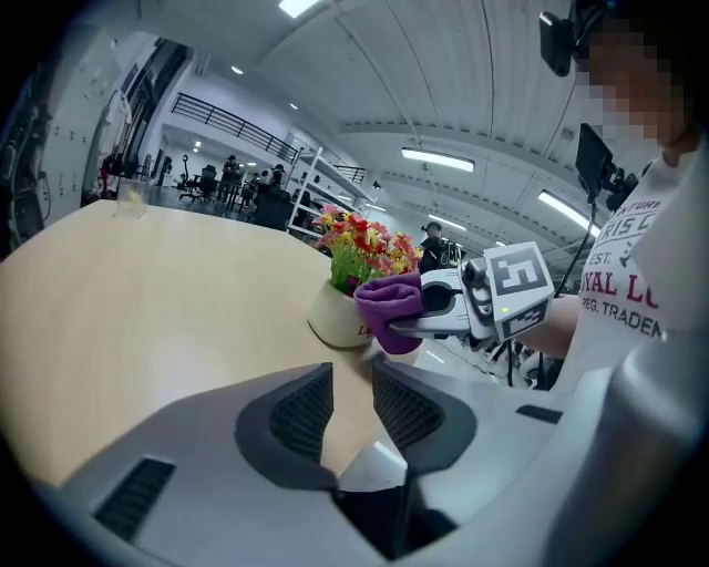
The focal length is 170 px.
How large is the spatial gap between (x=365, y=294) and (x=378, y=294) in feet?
0.05

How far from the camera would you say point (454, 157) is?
6.169 ft

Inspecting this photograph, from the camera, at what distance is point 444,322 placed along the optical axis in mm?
176

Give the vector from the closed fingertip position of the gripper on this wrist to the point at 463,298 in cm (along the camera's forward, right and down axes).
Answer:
(6.9, 12.2, -3.5)

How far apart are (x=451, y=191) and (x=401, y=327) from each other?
4.58 metres

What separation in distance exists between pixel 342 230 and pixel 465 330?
19.0 centimetres

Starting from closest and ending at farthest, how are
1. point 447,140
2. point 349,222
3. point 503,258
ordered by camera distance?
point 503,258
point 349,222
point 447,140

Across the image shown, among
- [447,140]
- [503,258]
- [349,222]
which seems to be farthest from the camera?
[447,140]

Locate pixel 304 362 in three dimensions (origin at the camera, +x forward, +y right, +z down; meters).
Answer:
(0.188, -0.062, 0.096)

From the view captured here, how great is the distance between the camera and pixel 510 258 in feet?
0.46

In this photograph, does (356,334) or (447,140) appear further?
(447,140)

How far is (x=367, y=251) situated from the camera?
0.730 feet

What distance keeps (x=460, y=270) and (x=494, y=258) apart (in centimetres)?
4.8

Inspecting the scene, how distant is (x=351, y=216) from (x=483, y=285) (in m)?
0.18

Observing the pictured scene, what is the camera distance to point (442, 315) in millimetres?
180

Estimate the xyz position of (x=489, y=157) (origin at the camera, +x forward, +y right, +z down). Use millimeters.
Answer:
(1777, 2046, -1921)

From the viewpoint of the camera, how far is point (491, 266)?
0.15 m

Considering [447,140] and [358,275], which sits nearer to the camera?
[358,275]

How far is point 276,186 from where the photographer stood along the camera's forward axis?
206.4 centimetres

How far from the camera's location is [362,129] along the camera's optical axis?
2488 mm

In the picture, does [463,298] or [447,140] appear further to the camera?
[447,140]

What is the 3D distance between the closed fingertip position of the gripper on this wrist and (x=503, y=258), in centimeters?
17.8

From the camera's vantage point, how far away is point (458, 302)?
18.0 centimetres

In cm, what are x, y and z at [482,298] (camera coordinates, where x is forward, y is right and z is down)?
(15.6, 13.9, 1.6)

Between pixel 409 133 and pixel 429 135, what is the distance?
1.214 ft
